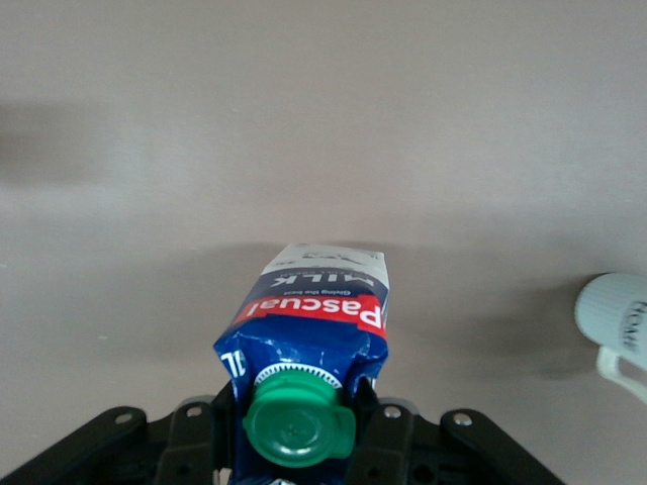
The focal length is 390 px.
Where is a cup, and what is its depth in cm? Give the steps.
Pixel: (612, 303)
Edges: (611, 273), (611, 380)
Size in the image = 380 - 273 = 107 px
Actual size ≈ 10.6 cm
Distance from the camera = focal length · actual size / size in the image = 390 · 10.6 / 107 = 38.6 cm
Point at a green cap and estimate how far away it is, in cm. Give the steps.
Pixel: (297, 423)
Edges: (284, 465), (320, 378)
Size in the image = √((320 - 284)² + (465 - 378)²) = 94 px
Actual size ≈ 3.0 cm
Distance from the camera = focal length · actual size / size in the image = 390 · 3.0 / 94 = 12.4 cm
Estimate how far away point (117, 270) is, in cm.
38.6
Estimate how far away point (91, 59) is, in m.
0.36
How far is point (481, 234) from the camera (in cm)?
39.2
